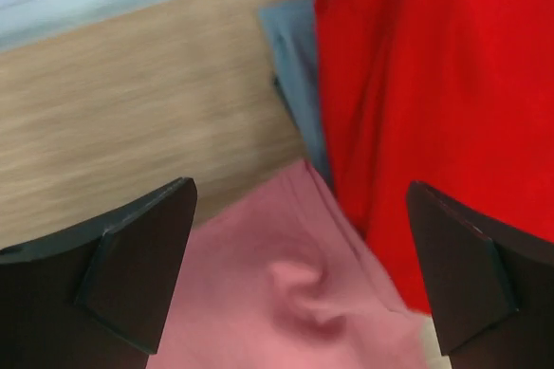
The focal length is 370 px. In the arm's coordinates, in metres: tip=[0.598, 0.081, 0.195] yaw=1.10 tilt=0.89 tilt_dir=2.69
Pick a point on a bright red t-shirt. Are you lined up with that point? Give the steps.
Bright red t-shirt: pixel (474, 84)
Spot straight below the gripper: (304, 166)
Offset right in the image ≈ 0.083 m
Offset up in the image ≈ 0.047 m
Image right, in the arm's axes = (cos(yaw), sin(yaw)) = (cos(1.10), sin(1.10)) = (0.454, 0.891)
Image up, in the arm's axes = (-sin(yaw), cos(yaw)) = (-0.891, 0.454)
Move = offset right · image right + offset up · image up = 0.083 · (0.454, 0.891) + 0.047 · (-0.891, 0.454) = (-0.004, 0.095) m
Target = tip + move = (0.598, 0.081) + (-0.004, 0.095) = (0.594, 0.176) m
Length of the move = √((-0.004)² + 0.095²) = 0.095 m
Lined up (within 0.02 m)? 0.095 ≥ 0.02, so no
